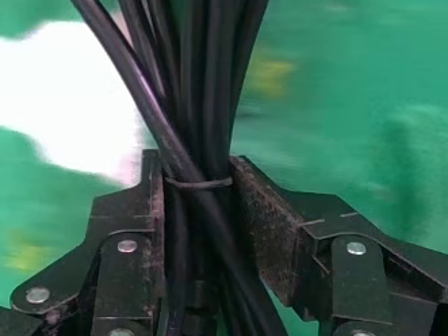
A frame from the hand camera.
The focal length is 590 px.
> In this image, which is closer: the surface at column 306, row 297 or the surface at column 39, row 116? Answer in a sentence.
That would be the surface at column 306, row 297.
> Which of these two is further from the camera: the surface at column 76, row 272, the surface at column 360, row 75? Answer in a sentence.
The surface at column 360, row 75 lies farther out.
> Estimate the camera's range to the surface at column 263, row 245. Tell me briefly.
Somewhere near 14.5 cm.
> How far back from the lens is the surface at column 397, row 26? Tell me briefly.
Depth: 15.7 cm.
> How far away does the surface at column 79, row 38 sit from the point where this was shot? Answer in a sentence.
It's 16.1 cm away.
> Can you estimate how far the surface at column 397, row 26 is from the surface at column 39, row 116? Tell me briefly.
About 10.0 cm apart.
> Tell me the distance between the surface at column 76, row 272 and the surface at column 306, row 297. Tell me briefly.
Roughly 4.9 cm in a straight line.
